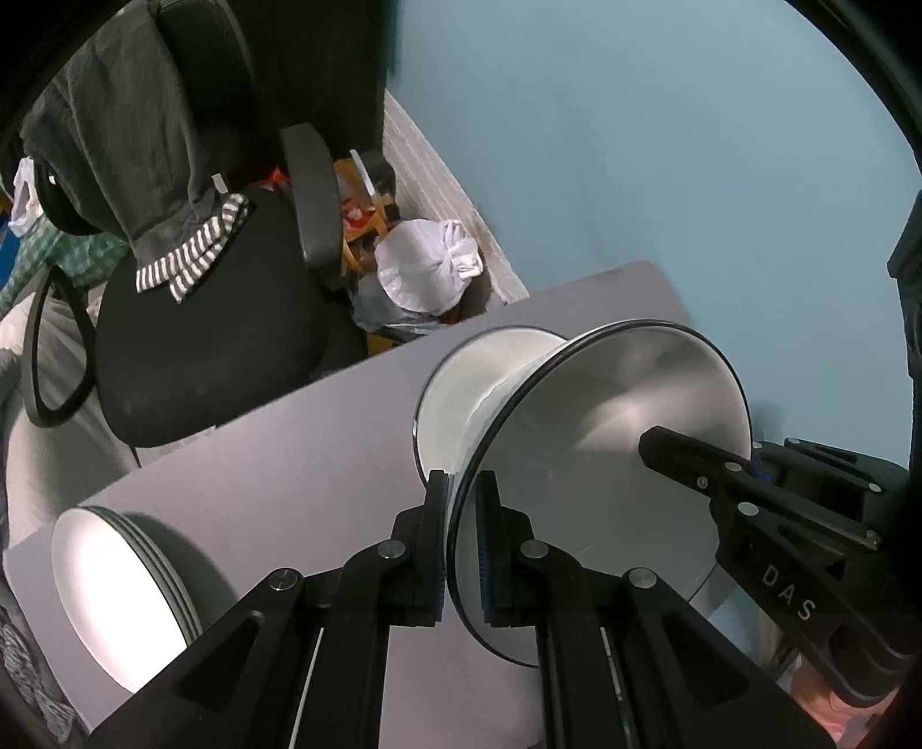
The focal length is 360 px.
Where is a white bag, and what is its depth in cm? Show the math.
Pixel: (427, 261)
Edges: (388, 296), (467, 232)
Size in the image = sqrt((467 - 388)**2 + (296 - 232)**2) = 102 px
True size ~ 19.7 cm
Depth = focal length * true size / size in the image = 360 * 19.7 / 102 = 69.5 cm
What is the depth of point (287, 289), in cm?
47.2
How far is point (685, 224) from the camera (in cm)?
26.4
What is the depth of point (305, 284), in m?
0.48
